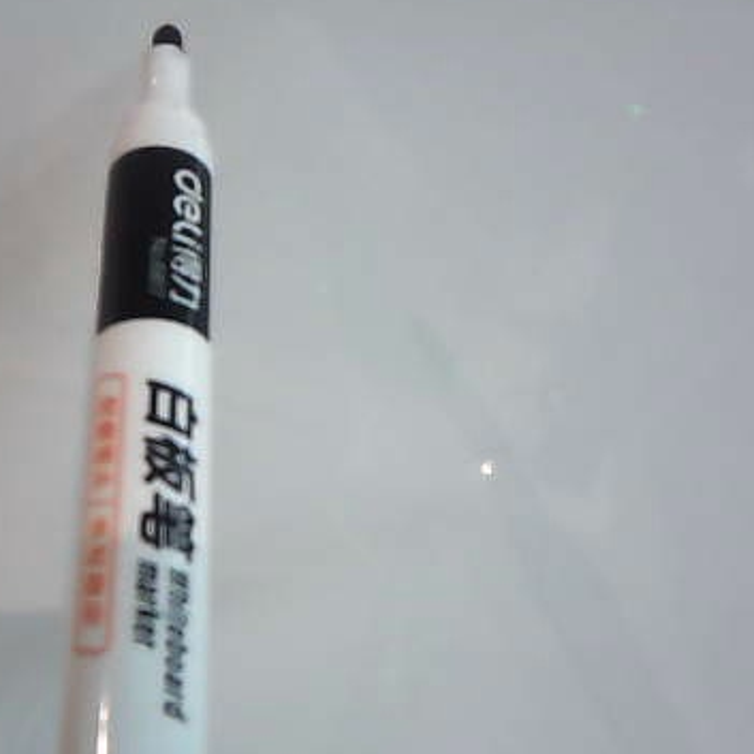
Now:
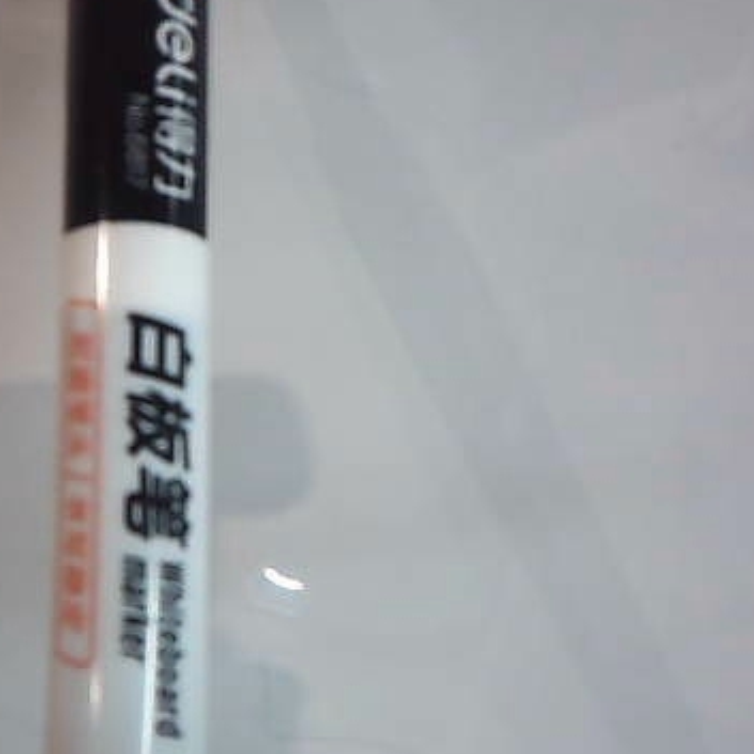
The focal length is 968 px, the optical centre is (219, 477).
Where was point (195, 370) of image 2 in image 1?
moved
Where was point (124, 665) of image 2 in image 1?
moved
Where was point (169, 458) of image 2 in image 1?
moved
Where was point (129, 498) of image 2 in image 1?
moved
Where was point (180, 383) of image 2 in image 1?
moved
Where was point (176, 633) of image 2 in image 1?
moved
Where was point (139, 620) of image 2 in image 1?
moved
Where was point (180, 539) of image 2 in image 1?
moved
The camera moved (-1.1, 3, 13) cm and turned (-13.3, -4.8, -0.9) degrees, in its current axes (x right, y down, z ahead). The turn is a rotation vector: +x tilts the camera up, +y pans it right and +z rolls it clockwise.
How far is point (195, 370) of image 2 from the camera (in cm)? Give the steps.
Same point in image 1: it moved, so can't triangulate
Estimated depth ≈ 9.7 cm
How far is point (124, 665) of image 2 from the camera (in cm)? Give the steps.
Same point in image 1: it moved, so can't triangulate
Estimated depth ≈ 9.0 cm
